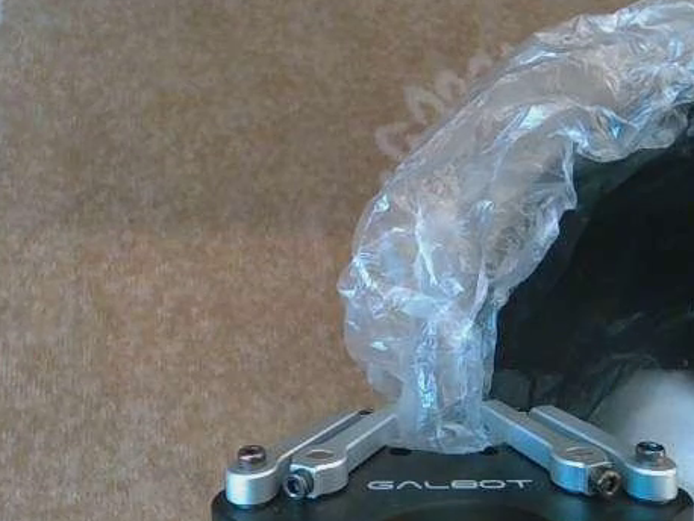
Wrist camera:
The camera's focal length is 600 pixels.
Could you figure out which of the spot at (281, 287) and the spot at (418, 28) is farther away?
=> The spot at (418, 28).
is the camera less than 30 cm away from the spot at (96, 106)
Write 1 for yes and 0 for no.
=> 0
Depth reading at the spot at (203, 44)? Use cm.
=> Approximately 54.3 cm.
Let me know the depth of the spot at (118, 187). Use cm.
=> Approximately 48.8 cm.
